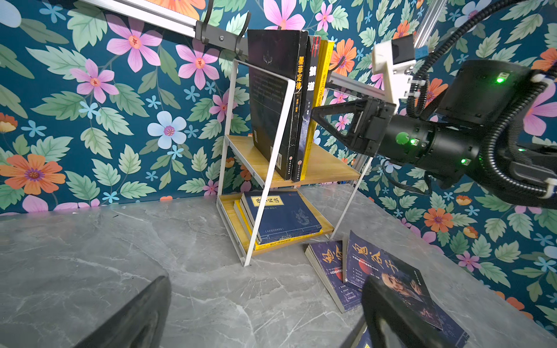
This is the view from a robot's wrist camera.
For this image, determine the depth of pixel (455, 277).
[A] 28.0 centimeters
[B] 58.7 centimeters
[B] 58.7 centimeters
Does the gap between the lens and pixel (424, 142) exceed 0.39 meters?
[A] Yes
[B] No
[B] No
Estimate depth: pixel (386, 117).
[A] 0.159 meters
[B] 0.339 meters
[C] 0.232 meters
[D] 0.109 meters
[C] 0.232 meters
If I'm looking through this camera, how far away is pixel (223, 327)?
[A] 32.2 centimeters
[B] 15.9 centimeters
[A] 32.2 centimeters
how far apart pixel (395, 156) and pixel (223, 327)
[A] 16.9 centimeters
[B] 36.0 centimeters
[B] 36.0 centimeters
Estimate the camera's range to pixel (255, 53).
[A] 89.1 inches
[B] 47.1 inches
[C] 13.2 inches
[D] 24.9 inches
[C] 13.2 inches
